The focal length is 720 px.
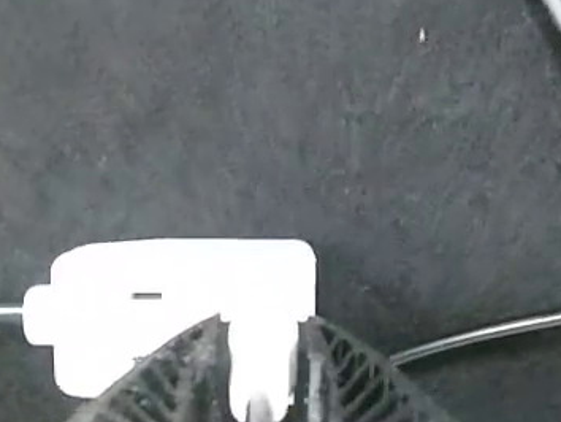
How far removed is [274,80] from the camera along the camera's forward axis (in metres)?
0.149

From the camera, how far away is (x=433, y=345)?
0.476 ft

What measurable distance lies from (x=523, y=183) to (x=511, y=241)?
0.012 metres

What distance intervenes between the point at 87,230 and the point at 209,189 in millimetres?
27

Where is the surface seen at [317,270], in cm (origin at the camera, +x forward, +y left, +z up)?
(14.7, -0.8, -1.2)

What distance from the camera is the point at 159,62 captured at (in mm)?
150

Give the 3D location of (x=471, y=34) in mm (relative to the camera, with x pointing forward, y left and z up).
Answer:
(146, -38, 35)

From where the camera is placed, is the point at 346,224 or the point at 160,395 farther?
the point at 346,224

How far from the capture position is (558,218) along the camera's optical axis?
5.67 inches

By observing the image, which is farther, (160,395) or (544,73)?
(544,73)

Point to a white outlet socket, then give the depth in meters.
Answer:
(179, 297), 0.137 meters

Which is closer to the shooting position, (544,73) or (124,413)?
(124,413)

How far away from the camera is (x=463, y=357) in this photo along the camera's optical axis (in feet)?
0.476

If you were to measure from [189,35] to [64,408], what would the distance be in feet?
0.268

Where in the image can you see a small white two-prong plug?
[262,356]

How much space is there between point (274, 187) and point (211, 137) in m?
0.017

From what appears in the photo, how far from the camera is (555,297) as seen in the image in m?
0.144

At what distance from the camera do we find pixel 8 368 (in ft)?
0.500

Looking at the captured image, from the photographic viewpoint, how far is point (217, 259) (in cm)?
13.7
